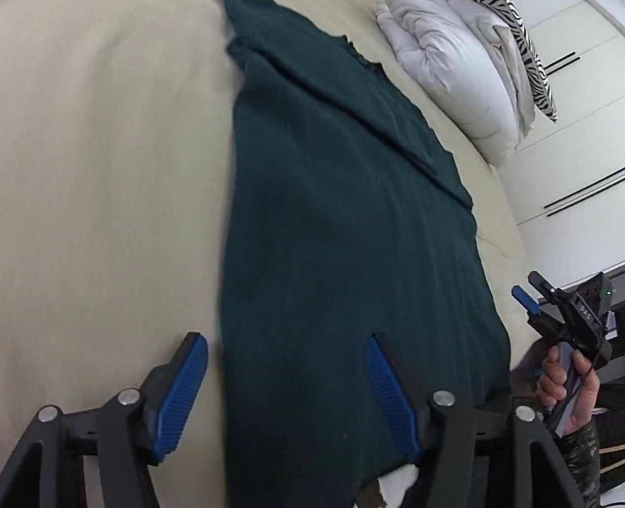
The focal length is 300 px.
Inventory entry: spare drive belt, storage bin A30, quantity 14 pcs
[request] What distance is the white duvet at pixel (452, 60) from the camera at?
[reply] 59.2 cm
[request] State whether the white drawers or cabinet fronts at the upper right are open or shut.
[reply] Shut
[request] Pick the nearer of the spot at (436, 276) and the spot at (93, 206).
[reply] The spot at (93, 206)
[request] How far back from the lens is the dark green sweater at pixel (348, 233)?
[reply] 20.2 cm
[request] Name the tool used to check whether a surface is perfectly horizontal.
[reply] A spirit level
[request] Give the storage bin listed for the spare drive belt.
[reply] A30
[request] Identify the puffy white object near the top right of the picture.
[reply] It is a bunched-up white duvet or similar piece of bedding.
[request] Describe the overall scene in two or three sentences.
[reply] A dark green garment is laid out on a bed with a cream sheet, and two black gripper fingers with blue ridged pads reach in from the bottom. Bedding is heaped near the top right, beside white furniture with dark handles. At the right, a person's hand holds a black device with blue-padded fingers.
